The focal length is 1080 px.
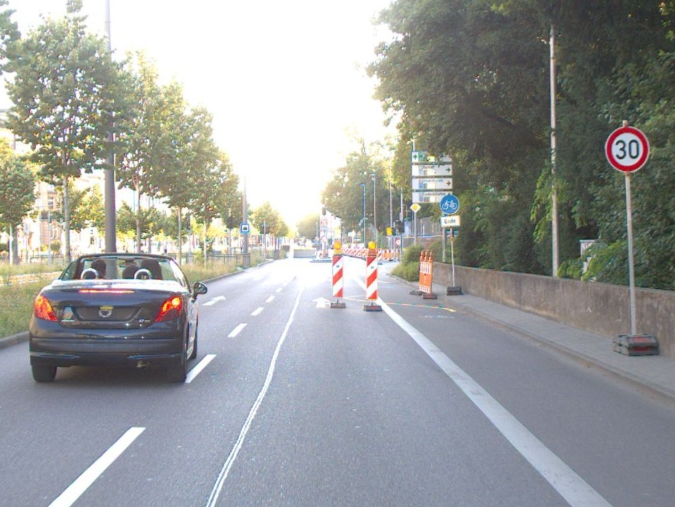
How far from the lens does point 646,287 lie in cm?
1743

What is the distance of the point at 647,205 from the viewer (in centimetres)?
1703

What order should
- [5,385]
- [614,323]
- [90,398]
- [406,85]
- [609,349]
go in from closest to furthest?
[90,398] < [5,385] < [609,349] < [614,323] < [406,85]

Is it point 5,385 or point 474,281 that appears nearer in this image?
point 5,385

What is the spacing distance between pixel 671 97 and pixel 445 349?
5.64 metres

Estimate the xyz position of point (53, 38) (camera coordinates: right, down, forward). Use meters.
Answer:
(-6.67, -4.81, 25.20)

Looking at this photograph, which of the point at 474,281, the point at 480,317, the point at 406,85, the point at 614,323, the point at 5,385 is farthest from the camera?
the point at 474,281

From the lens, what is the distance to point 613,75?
19.4m

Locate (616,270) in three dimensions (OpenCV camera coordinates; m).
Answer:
(4.69, 0.27, 18.10)

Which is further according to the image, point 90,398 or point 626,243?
point 626,243

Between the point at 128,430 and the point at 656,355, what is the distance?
796 centimetres

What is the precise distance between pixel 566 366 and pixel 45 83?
15583 mm

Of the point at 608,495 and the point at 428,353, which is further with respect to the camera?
the point at 428,353

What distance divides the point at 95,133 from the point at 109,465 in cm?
1860

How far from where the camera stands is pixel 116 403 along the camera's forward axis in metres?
10.2

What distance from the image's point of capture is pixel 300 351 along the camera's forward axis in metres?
15.5

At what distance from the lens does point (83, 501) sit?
21.1 ft

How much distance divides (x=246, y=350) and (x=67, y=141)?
1208cm

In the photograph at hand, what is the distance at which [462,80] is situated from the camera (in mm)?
27414

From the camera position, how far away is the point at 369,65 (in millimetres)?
32005

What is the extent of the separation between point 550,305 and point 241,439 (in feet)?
45.1

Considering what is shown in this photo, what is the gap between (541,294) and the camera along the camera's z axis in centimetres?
2213

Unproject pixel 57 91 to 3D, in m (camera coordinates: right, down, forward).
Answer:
(-6.51, -3.59, 24.96)
